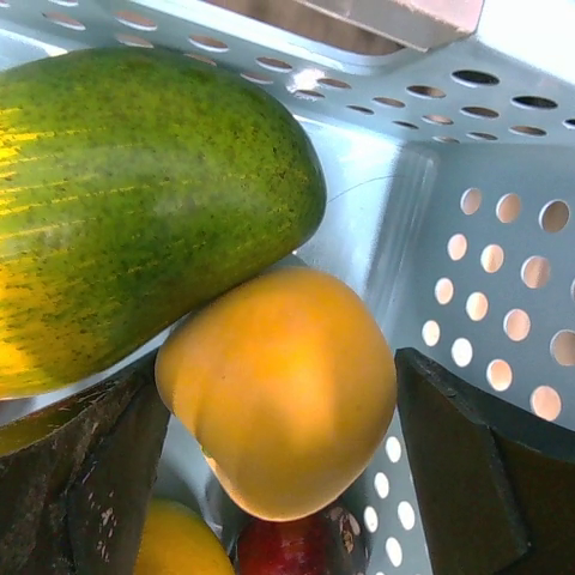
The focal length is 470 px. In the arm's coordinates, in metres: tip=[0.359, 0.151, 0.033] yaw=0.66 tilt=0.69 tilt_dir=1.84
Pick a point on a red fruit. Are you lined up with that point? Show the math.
Red fruit: pixel (322, 544)
Going straight down, the gripper lands at: (285, 354)
Error right in the image: about 0.006 m
Error up in the image: about -0.057 m
Image right, in the arm's axes = (cos(yaw), sin(yaw)) = (cos(0.66), sin(0.66)) = (0.790, 0.613)
Image up, in the arm's axes = (-sin(yaw), cos(yaw)) = (-0.613, 0.790)
Move = error right * image right + error up * image up = 0.006 * (0.790, 0.613) + (-0.057) * (-0.613, 0.790) = (0.040, -0.041) m
Goal = tip + move = (0.359, 0.151) + (0.040, -0.041) = (0.399, 0.110) m
Length of the move = sqrt(0.040^2 + (-0.041)^2) = 0.057 m
Lined up (within 0.02 m)? 0.057 >= 0.02, so no
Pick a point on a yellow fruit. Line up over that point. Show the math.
Yellow fruit: pixel (277, 376)
Going straight down, the gripper lands at: (285, 354)
Error right in the image: about -0.016 m
Error up in the image: about 0.015 m (measured in the arm's xy plane; from this camera angle, the point appears below the landing spot)
Image right, in the arm's axes = (cos(yaw), sin(yaw)) = (cos(0.66), sin(0.66)) = (0.790, 0.613)
Image up, in the arm's axes = (-sin(yaw), cos(yaw)) = (-0.613, 0.790)
Move = error right * image right + error up * image up = -0.016 * (0.790, 0.613) + 0.015 * (-0.613, 0.790) = (-0.022, 0.002) m
Goal = tip + move = (0.359, 0.151) + (-0.022, 0.002) = (0.337, 0.153) m
Length of the move = sqrt((-0.022)^2 + 0.002^2) = 0.022 m
Lined up to begin with (within 0.02 m)? 0.022 >= 0.02, so no
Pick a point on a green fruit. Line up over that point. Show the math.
Green fruit: pixel (101, 188)
Going straight down, the gripper lands at: (285, 354)
Error right in the image: about -0.048 m
Error up in the image: about 0.052 m
Image right, in the arm's axes = (cos(yaw), sin(yaw)) = (cos(0.66), sin(0.66)) = (0.790, 0.613)
Image up, in the arm's axes = (-sin(yaw), cos(yaw)) = (-0.613, 0.790)
Move = error right * image right + error up * image up = -0.048 * (0.790, 0.613) + 0.052 * (-0.613, 0.790) = (-0.070, 0.012) m
Goal = tip + move = (0.359, 0.151) + (-0.070, 0.012) = (0.289, 0.163) m
Length of the move = sqrt((-0.070)^2 + 0.012^2) = 0.071 m
Lined up to begin with (within 0.02 m)? 0.071 >= 0.02, so no
